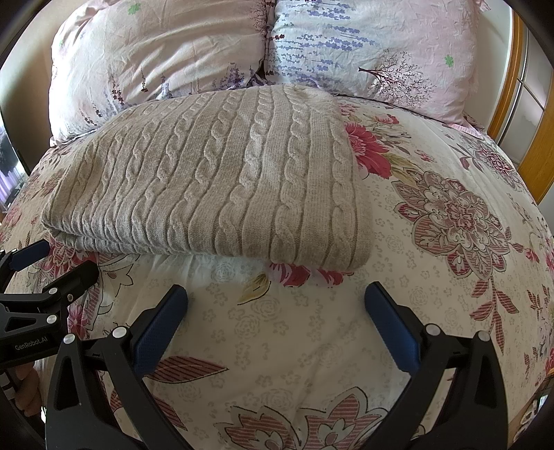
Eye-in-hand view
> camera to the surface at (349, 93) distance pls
30.1 centimeters
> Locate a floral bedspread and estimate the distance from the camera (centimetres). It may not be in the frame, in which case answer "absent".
(432, 277), 11.5 centimeters
